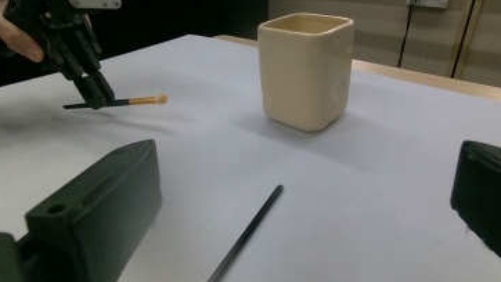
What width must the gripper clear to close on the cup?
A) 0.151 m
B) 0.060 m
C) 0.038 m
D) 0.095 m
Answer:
D) 0.095 m
